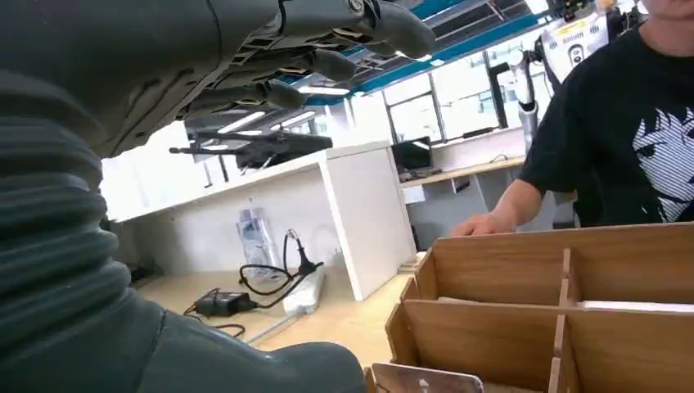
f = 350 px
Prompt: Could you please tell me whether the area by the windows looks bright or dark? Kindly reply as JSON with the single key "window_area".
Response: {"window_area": "bright"}

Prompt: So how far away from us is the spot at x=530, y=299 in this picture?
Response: approximately 25.0 cm

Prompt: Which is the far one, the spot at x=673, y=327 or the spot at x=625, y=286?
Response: the spot at x=625, y=286

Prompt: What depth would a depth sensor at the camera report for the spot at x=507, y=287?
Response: approximately 25.7 cm

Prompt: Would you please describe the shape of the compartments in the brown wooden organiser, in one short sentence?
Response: The compartments are rectangular.

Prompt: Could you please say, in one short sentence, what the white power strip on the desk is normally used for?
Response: It is normally used to supply electricity to several plugged-in devices.

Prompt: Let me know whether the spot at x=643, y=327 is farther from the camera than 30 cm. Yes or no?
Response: no

